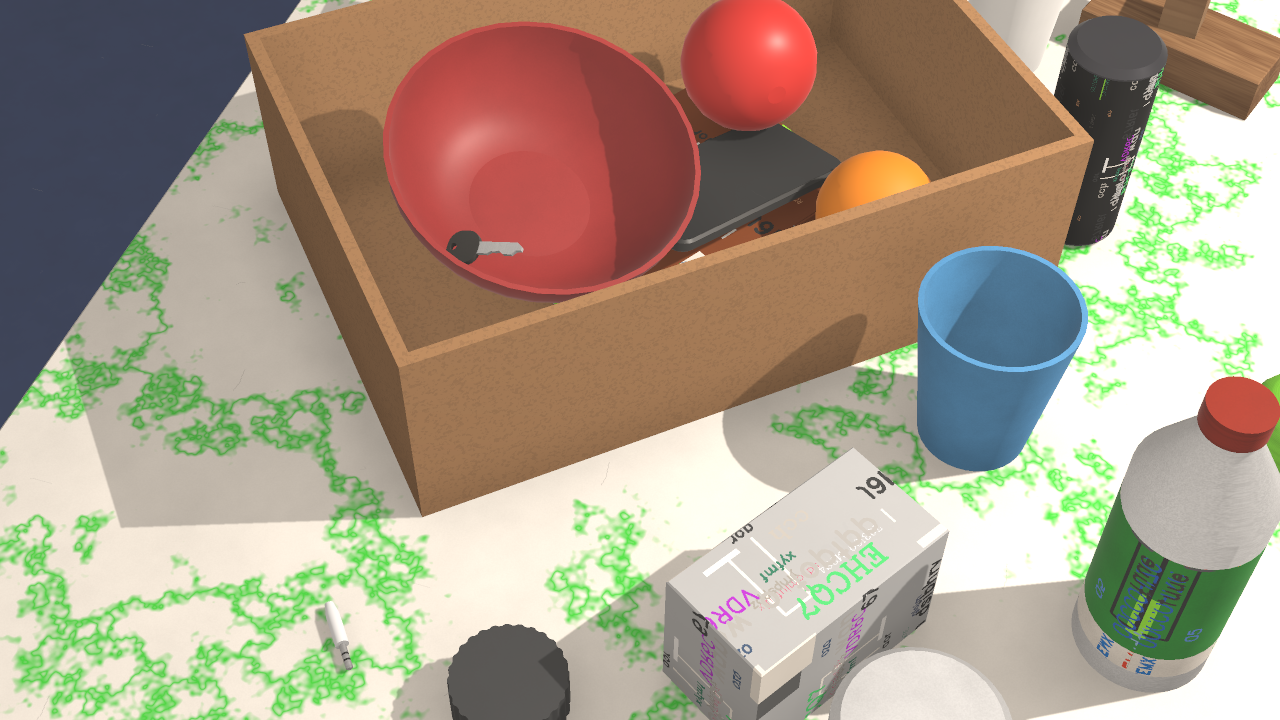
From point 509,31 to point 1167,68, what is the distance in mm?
437

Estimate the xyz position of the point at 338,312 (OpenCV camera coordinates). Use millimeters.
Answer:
(-165, -26, 924)

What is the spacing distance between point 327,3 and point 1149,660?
0.682 m

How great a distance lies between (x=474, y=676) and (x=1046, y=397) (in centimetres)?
31.3

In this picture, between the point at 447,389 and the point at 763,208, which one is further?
the point at 763,208

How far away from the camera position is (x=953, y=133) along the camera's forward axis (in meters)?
0.998

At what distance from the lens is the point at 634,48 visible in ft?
3.434

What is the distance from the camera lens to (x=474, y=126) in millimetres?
934

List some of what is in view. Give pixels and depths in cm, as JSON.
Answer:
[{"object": "bowl", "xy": [541, 159], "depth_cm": 94.1}, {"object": "plug", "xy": [338, 632], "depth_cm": 81.4}]

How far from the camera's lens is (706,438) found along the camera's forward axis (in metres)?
0.900

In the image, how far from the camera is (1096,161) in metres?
0.937

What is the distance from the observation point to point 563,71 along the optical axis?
0.938 meters

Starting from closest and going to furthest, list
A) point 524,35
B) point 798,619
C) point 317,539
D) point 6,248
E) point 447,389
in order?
point 798,619 → point 447,389 → point 317,539 → point 524,35 → point 6,248

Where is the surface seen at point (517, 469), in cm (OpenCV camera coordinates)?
(-6.3, 5.6, 87.1)

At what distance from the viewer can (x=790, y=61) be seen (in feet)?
3.157

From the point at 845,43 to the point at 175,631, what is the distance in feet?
1.845

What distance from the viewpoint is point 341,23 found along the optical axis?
0.939m

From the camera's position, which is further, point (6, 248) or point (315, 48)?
point (6, 248)
